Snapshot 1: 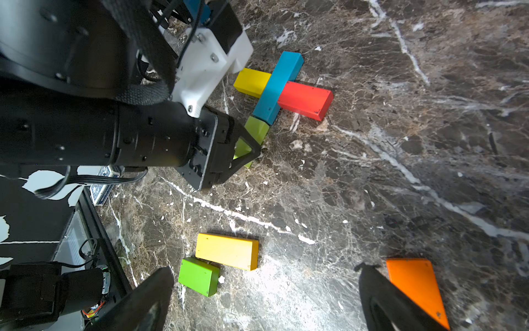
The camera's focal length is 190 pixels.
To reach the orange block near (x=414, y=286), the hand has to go right.
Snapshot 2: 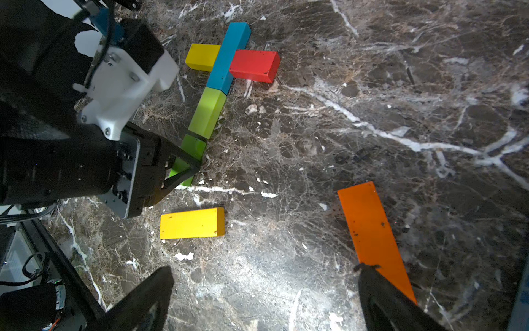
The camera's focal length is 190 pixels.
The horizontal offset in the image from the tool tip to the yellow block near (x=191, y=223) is 8.4 centimeters to the left.
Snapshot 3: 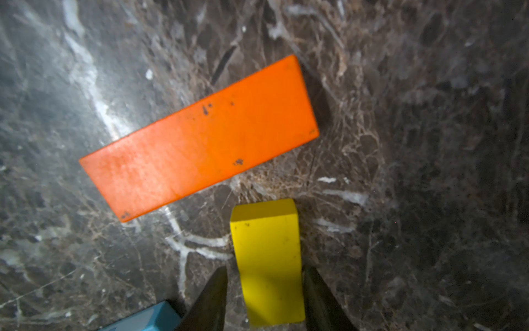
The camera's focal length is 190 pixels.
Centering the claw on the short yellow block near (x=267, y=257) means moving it 0.2 centimeters to the right and 1.7 centimeters up.
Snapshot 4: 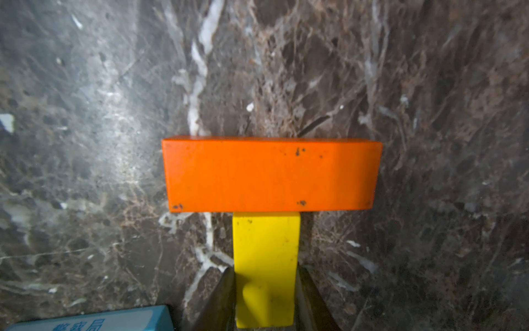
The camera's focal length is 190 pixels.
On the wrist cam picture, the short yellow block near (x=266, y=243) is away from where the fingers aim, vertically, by 2.4 centimeters up.
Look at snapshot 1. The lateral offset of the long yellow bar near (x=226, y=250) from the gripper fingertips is 4.6 centimeters to the left.
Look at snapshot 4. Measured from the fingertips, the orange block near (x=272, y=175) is 5.3 centimeters away.
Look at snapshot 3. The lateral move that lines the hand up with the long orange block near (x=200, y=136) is 2.3 centimeters to the left.
